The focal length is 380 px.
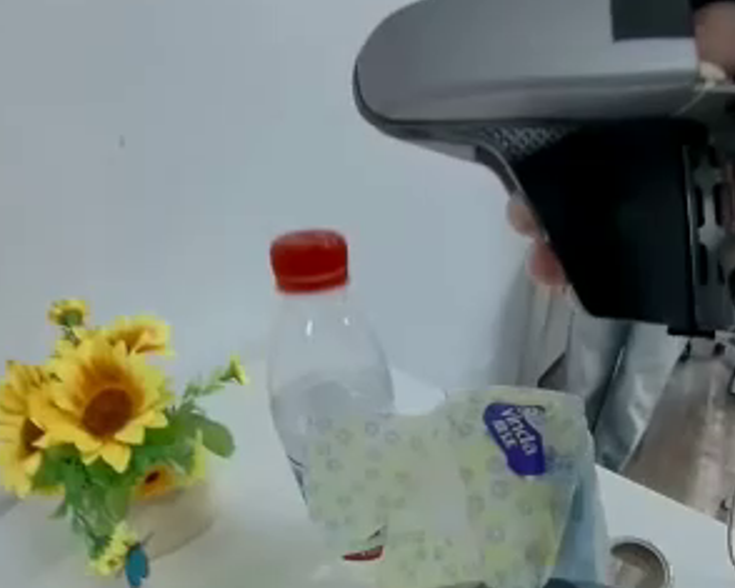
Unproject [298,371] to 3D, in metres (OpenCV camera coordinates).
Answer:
(-0.036, 0.039, 0.203)

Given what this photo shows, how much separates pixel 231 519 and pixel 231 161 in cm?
39.7

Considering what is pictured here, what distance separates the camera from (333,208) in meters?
0.622

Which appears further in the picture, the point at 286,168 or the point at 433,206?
the point at 433,206

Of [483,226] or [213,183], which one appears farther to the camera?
[483,226]

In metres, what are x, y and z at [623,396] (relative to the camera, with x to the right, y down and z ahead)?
(0.697, 0.263, 0.855)

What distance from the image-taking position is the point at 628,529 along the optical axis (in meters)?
0.233

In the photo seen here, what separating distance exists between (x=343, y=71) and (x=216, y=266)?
0.318 metres

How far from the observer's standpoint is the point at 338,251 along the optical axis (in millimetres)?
211

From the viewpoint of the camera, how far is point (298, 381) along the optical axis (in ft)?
0.666

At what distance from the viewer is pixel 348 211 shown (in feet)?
2.107

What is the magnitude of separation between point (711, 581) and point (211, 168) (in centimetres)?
67.4

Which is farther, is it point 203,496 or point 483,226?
point 483,226

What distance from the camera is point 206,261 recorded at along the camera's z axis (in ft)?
1.652

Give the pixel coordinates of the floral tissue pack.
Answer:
(463, 494)

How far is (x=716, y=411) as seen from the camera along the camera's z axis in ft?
3.896

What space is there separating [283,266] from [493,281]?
0.905 meters

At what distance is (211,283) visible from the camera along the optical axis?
0.513 meters
